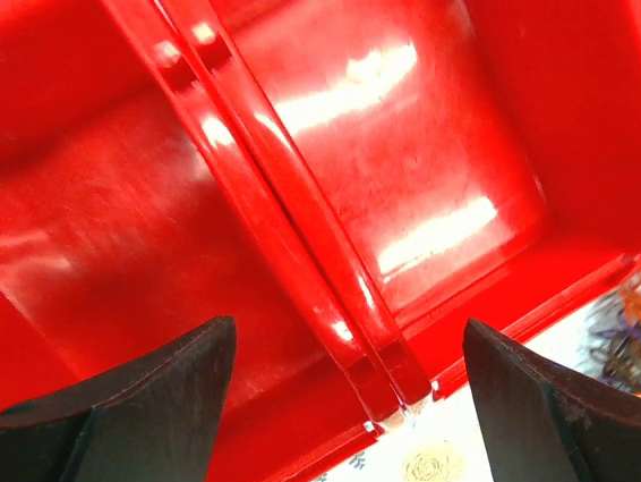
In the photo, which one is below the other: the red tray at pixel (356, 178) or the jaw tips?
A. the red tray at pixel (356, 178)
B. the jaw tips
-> B
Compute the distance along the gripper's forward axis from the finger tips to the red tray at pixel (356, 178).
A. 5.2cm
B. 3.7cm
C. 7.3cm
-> C
